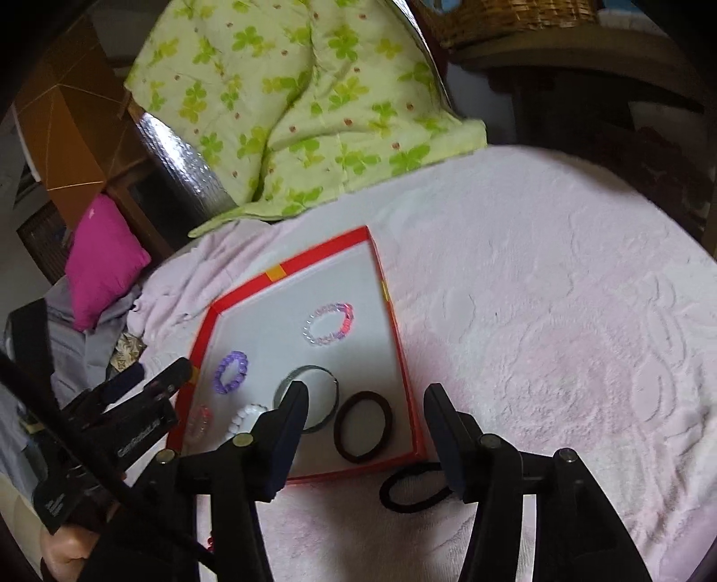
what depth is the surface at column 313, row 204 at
22.0 in or so.

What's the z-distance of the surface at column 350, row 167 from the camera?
23.3 in from the camera.

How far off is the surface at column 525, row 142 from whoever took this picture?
It's 27.7 in away.

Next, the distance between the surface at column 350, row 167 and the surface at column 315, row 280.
I'd say 16.1 in.

